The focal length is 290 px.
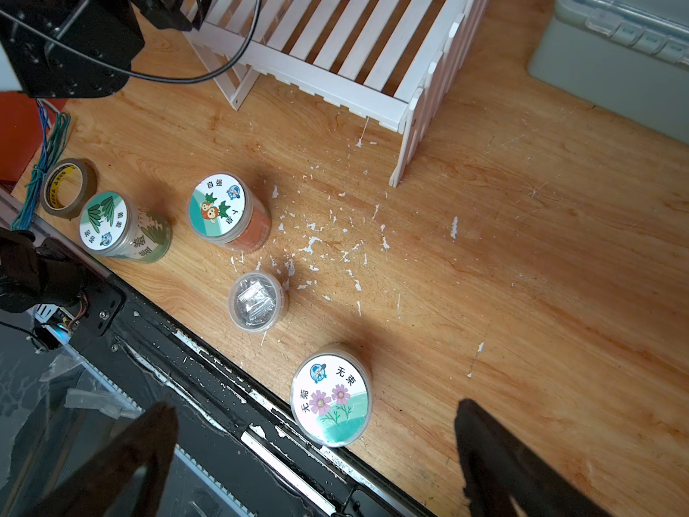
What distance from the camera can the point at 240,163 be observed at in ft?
1.45

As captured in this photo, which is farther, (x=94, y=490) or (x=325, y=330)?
(x=325, y=330)

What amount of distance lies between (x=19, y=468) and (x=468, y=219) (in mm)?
735

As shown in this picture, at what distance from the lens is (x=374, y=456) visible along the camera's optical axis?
14.16 inches

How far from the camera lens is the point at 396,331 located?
15.03 inches

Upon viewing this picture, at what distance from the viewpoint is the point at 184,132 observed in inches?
18.20

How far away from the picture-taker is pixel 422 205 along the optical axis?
0.41 metres

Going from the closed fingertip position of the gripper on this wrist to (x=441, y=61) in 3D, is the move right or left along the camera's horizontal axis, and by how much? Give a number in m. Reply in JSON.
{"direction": "right", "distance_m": 0.100}

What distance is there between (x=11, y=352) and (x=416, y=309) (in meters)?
0.65

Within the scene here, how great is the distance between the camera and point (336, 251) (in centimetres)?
40.6

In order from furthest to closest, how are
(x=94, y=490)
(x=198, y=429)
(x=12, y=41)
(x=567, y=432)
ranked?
(x=198, y=429), (x=567, y=432), (x=12, y=41), (x=94, y=490)

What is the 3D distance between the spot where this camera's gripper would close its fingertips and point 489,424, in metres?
0.05

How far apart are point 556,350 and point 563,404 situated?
2.09 inches

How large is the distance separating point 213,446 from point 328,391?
0.690 feet

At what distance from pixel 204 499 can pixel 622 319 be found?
545 mm

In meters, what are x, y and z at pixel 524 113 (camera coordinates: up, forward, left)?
(0.182, 0.415, -0.238)

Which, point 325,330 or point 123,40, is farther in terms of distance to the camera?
point 325,330

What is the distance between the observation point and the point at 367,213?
0.41m

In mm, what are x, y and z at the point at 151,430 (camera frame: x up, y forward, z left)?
(-46, 79, 56)

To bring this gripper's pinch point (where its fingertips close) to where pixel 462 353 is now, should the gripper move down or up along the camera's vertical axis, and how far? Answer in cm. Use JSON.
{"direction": "down", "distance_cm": 5.8}

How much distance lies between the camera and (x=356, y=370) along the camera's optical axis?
0.968 feet

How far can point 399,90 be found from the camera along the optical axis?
0.930ft

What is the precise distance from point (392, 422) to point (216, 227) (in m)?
0.31

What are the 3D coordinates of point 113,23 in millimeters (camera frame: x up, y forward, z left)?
(156, 185, 164)

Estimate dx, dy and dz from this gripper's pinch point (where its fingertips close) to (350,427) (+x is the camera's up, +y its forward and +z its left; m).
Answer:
(-0.104, 0.191, -0.014)

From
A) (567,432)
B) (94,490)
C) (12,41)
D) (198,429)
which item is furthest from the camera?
(198,429)
